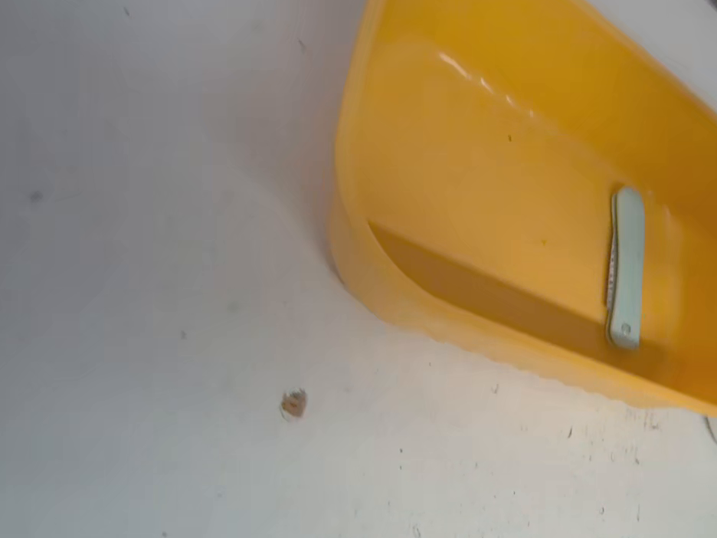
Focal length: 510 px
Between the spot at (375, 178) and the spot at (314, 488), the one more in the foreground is the spot at (314, 488).
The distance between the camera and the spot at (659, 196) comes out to 326 mm.
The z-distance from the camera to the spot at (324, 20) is 289 mm.
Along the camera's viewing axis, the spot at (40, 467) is 206 mm out.
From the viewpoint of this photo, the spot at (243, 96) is 265 mm away.
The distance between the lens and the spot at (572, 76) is 282 mm.
